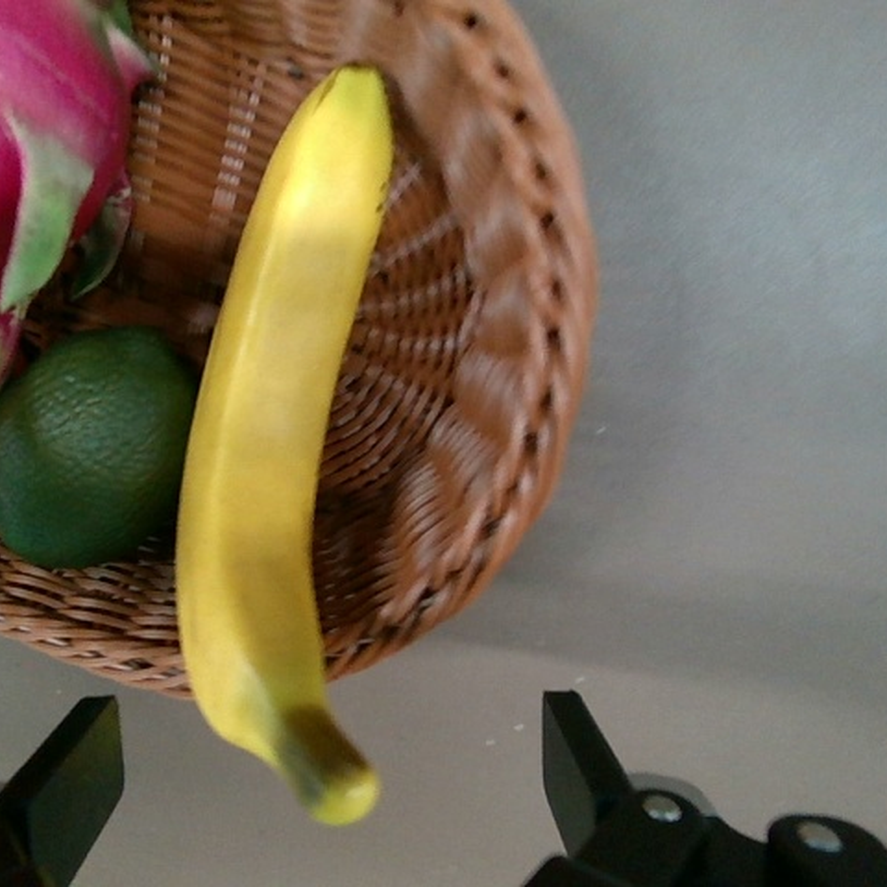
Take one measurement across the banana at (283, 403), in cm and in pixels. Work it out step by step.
True span ~ 17.7 cm
Endpoints: (276, 770), (289, 123)
Span in pixels = sqrt((289 - 276)**2 + (770 - 123)**2) = 647 px
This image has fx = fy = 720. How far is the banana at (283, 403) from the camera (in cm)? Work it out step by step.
Depth = focal length * true span / span in pixels = 720 * 17.7 / 647 = 19.7 cm
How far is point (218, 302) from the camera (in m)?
0.25
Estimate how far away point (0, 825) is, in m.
0.10
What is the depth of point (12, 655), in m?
0.33
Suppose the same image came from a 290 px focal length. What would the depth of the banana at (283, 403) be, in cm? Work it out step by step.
Depth = focal length * true span / span in pixels = 290 * 17.7 / 647 = 7.9 cm
